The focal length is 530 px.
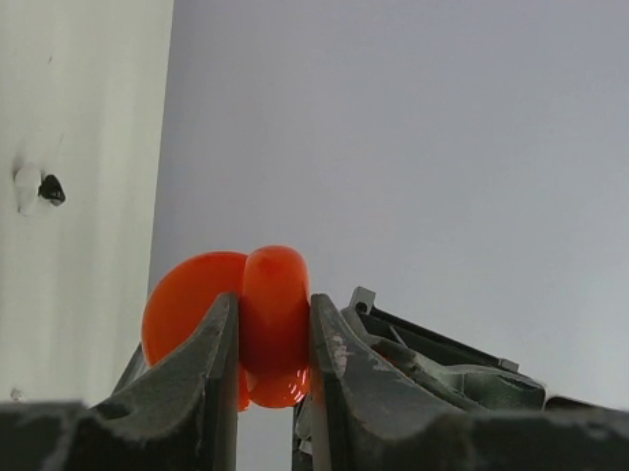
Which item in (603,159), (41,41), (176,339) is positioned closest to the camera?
(176,339)

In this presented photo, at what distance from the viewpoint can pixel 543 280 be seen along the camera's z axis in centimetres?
87.8

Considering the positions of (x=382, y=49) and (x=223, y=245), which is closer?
(x=382, y=49)

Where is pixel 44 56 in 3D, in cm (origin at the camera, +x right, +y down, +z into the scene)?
(-16.4, -10.8, 31.0)

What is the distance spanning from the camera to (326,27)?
757 mm

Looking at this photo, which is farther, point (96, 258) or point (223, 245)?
point (223, 245)

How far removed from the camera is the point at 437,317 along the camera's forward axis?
88.0cm

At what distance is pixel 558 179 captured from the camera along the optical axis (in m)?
0.84

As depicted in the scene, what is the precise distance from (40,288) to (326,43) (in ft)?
1.82

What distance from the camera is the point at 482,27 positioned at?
0.77 meters

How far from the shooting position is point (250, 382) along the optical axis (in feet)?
0.47

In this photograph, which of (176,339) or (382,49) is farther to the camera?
(382,49)

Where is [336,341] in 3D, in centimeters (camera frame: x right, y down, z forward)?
(0.4, 2.1, 10.4)

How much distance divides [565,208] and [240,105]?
0.53 m

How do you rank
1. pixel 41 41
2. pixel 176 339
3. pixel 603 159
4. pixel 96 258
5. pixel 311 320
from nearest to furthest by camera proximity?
pixel 311 320
pixel 176 339
pixel 41 41
pixel 96 258
pixel 603 159

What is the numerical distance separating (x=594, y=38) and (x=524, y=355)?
505 mm

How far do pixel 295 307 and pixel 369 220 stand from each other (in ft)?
2.29

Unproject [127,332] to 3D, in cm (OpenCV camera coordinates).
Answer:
(-24.0, 12.4, 67.0)

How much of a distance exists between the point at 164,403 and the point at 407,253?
2.601 ft

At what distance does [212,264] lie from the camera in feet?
0.54

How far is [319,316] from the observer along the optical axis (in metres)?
0.12

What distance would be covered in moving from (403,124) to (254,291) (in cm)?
69.8

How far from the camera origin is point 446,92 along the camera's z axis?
792 millimetres
